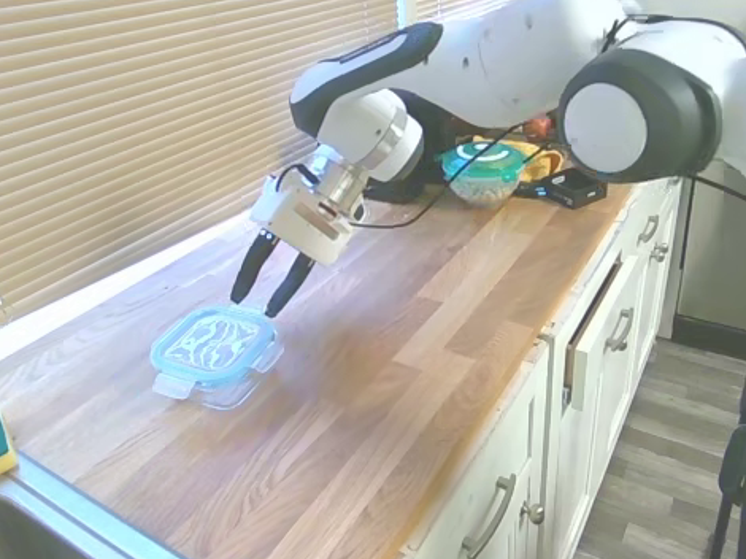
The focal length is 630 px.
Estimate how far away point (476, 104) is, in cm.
62.1
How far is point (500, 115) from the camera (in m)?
0.622
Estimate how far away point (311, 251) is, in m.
0.884
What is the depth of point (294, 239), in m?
0.836
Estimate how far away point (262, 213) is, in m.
0.778
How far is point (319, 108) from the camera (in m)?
0.725
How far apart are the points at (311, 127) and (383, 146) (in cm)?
8.9
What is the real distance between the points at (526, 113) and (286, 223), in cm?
35.5
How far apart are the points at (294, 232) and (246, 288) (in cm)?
9.4
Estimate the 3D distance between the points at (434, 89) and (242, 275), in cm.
36.5
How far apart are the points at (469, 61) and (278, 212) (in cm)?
32.1
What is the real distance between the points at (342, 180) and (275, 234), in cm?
11.5
